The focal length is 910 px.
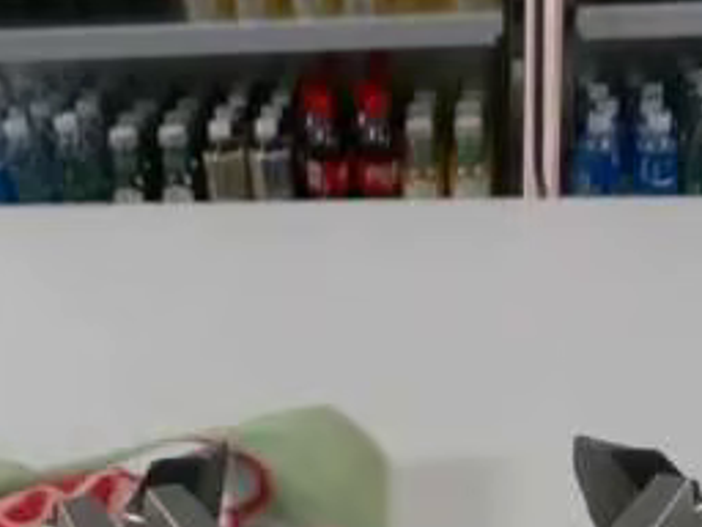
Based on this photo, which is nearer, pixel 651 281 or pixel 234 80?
pixel 651 281

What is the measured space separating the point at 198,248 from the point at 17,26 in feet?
3.201

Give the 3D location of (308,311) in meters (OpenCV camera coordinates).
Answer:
(-0.017, 0.020, 0.379)

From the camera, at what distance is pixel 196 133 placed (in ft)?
4.556

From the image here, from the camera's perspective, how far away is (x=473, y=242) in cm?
42.5

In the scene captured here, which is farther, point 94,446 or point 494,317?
point 494,317

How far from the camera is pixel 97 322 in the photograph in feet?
1.269

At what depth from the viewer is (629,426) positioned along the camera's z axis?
0.291m

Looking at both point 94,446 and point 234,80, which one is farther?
point 234,80

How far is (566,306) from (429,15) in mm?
910

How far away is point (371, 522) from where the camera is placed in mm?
264

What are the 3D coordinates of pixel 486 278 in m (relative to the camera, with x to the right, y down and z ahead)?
(0.059, 0.007, 0.392)

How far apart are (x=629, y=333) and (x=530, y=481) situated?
3.72 inches

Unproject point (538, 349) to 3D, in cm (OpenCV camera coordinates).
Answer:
(7.1, 3.3, 33.6)

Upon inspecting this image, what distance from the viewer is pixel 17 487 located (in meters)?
0.290

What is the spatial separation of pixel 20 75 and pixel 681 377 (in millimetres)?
1512

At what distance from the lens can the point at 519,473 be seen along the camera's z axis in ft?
0.907

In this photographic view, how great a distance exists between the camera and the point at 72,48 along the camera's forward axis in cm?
127.6

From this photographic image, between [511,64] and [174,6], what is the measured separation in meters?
0.470

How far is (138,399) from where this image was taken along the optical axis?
0.333 metres

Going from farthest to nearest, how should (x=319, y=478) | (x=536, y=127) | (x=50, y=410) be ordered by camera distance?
(x=536, y=127), (x=50, y=410), (x=319, y=478)

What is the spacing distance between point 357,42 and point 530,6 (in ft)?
0.810

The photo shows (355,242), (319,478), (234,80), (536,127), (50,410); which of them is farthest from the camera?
(234,80)
